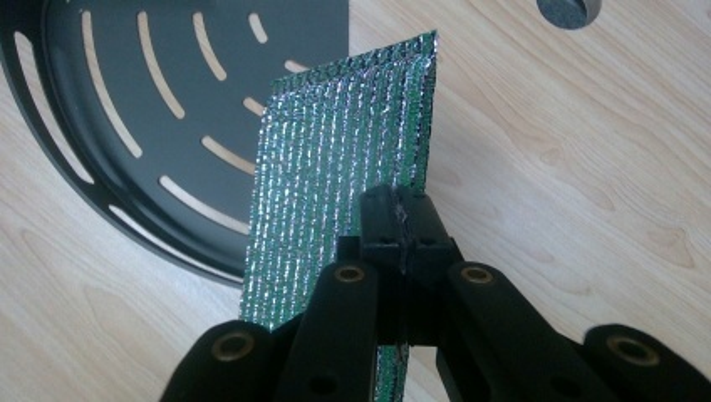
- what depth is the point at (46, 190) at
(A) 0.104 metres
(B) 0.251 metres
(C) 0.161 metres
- B
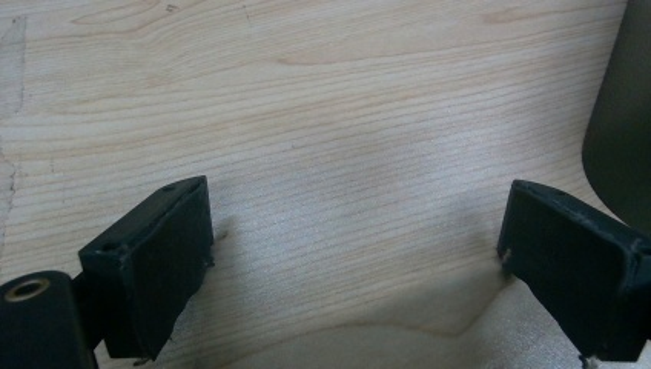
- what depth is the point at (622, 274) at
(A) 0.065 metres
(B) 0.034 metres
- A
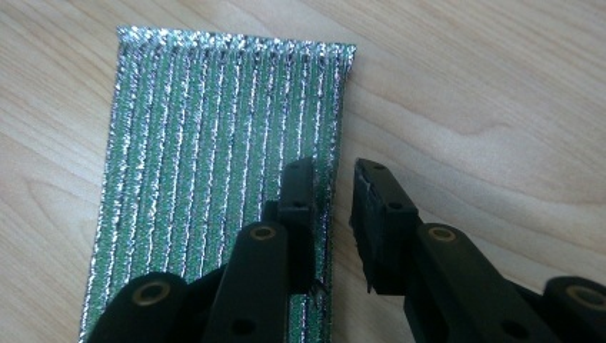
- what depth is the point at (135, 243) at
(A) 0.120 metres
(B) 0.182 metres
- A
